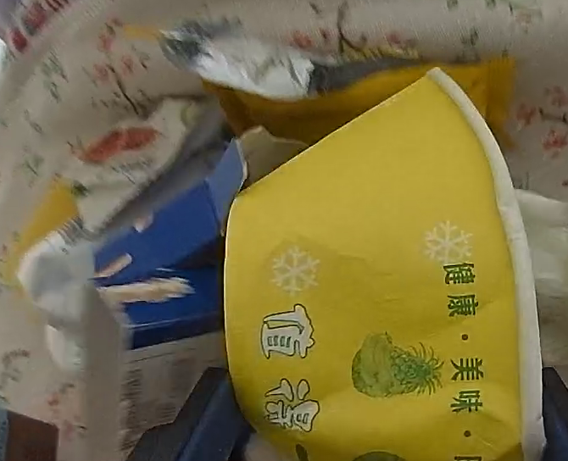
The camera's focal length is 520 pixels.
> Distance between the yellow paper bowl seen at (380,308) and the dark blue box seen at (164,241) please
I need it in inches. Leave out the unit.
3
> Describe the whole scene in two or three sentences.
A yellow paper container printed with Chinese characters, snowflakes and a green pineapple is at the front, with dark gripper parts along the bottom edge. Behind it is a jumble of packaging, including a blue box, silvery and yellow wrapping and crumpled white material. It all sits against a pale fabric with a floral pattern.
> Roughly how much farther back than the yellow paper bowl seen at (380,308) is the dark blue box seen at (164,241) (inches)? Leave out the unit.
2
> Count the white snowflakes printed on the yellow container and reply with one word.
Two
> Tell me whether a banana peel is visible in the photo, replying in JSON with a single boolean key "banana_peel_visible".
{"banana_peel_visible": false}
